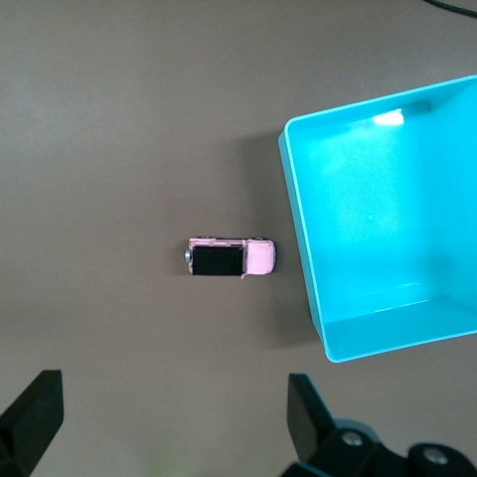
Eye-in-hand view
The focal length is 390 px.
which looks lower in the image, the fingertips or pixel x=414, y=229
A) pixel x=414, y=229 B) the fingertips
B
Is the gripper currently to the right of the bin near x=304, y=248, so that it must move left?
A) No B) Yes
A
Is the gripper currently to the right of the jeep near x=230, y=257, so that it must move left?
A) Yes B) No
B
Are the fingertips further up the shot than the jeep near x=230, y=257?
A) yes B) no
B
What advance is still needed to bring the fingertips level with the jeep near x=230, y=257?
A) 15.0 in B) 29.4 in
A
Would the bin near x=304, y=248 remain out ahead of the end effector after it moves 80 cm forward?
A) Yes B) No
B
